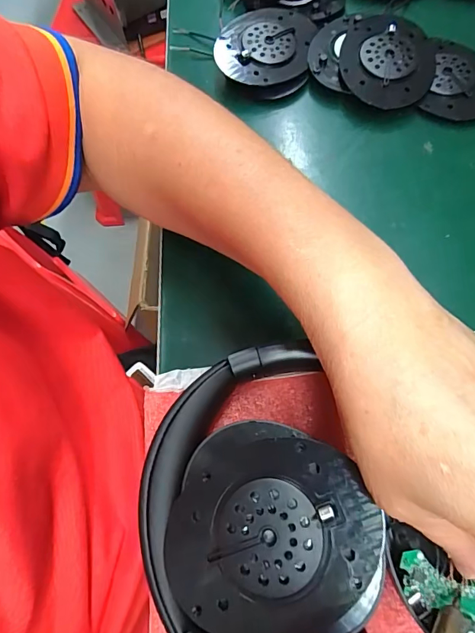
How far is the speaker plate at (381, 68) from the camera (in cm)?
30.8
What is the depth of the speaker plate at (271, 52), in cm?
31.8
